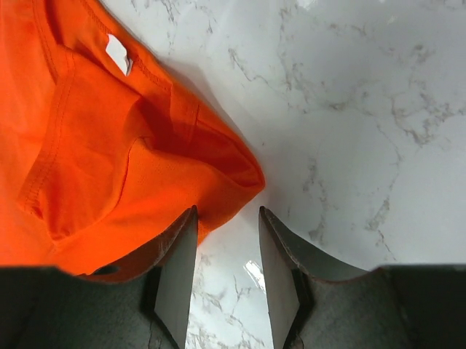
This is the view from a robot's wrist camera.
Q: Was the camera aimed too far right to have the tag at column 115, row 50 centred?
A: Yes
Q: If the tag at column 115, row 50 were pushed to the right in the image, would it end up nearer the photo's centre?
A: Yes
